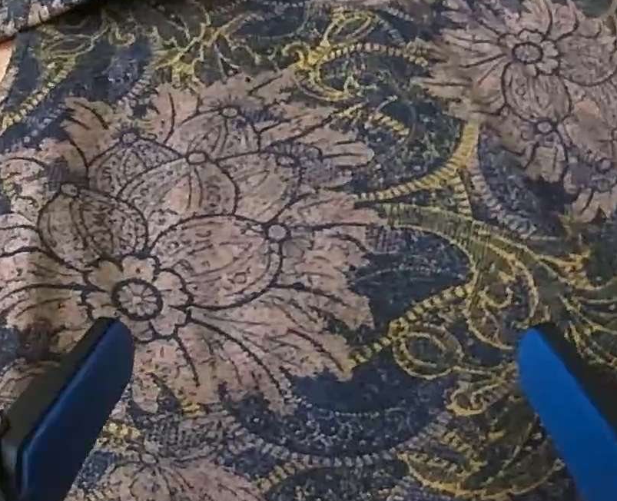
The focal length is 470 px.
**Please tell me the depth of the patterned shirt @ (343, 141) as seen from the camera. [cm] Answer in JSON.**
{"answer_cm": 16.4}

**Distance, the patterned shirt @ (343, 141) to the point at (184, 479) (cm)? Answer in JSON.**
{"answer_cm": 12.4}

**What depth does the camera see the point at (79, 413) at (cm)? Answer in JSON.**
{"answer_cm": 8.4}

